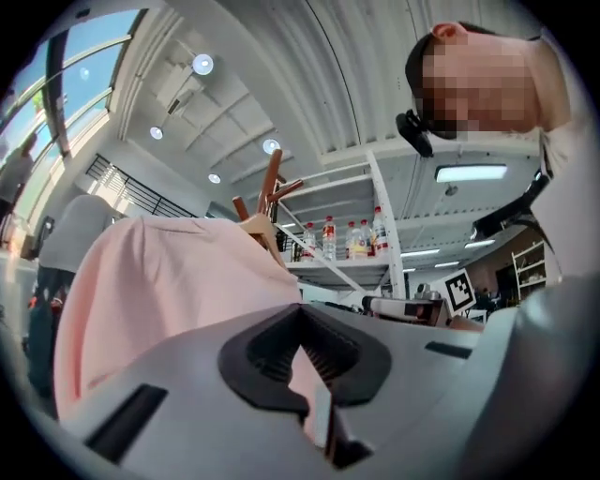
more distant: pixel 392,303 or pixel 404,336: pixel 392,303
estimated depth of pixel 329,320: 85 mm
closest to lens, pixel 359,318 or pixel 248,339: pixel 248,339
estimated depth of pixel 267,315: 89 mm
